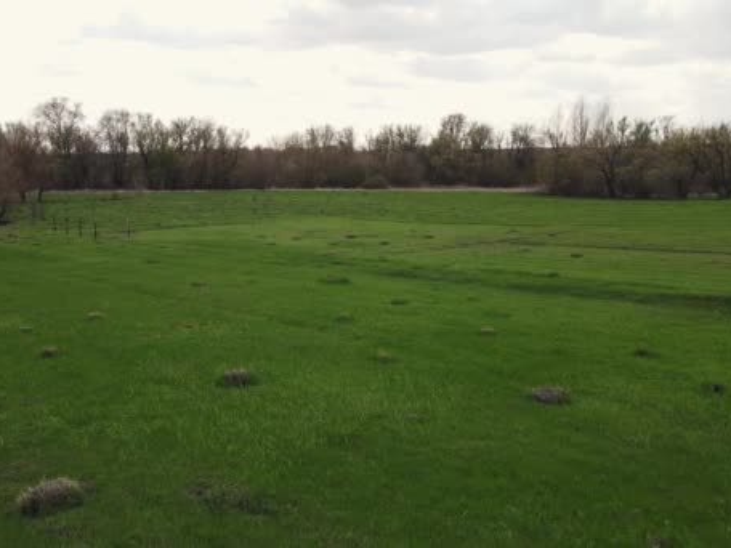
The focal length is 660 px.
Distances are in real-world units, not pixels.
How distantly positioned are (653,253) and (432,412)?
3551 centimetres

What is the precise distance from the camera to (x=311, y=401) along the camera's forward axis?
14900mm

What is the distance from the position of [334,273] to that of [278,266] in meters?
4.20

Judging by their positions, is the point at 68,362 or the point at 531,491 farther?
the point at 68,362

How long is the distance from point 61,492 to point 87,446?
96.6 inches

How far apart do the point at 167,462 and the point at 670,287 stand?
25.7m

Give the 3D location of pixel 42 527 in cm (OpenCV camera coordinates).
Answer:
(-456, 359, 913)

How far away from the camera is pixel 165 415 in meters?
14.0

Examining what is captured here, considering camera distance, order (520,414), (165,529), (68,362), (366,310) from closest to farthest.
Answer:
(165,529)
(520,414)
(68,362)
(366,310)

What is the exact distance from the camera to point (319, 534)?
920 centimetres

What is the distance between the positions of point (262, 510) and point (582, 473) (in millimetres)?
5344

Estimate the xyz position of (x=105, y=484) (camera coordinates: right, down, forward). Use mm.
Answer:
(-4266, 3454, 10660)

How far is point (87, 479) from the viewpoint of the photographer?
35.6 ft

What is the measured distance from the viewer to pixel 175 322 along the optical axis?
77.4 feet

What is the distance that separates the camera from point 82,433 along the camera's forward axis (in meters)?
12.9

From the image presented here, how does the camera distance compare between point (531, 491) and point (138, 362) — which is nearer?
point (531, 491)

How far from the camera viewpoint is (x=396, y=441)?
12.6 meters

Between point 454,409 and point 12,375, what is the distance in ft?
37.6

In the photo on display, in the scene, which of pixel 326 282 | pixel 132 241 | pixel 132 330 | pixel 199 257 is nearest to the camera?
pixel 132 330

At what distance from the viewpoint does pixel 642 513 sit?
989cm

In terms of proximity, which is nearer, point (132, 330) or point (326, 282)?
point (132, 330)

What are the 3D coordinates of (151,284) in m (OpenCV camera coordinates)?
(-10.68, 0.52, 32.62)

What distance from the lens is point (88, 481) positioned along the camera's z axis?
1077 centimetres
